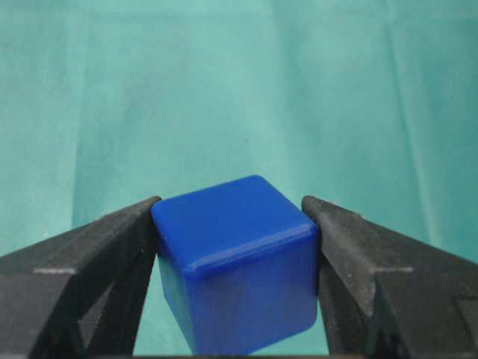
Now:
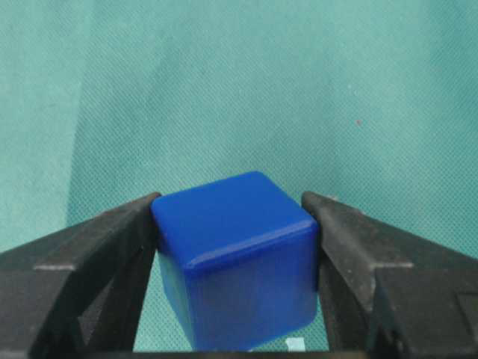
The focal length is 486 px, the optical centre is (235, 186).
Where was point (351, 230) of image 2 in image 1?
on the gripper
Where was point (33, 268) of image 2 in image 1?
on the gripper
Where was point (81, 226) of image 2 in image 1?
on the gripper
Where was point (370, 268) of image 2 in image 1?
on the gripper
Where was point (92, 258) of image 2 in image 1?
on the gripper
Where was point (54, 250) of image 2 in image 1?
on the gripper
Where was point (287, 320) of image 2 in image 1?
moved
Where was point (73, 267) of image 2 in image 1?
on the gripper
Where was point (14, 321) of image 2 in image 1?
on the gripper
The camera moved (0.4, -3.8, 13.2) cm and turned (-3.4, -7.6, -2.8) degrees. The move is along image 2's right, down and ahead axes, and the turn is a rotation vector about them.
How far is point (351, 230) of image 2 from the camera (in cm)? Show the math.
Match in image 1: it moves with the camera, so can't triangulate
Depth by eye ≈ 11.2 cm
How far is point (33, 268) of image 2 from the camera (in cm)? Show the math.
Match in image 1: it moves with the camera, so can't triangulate
Depth by eye ≈ 8.9 cm
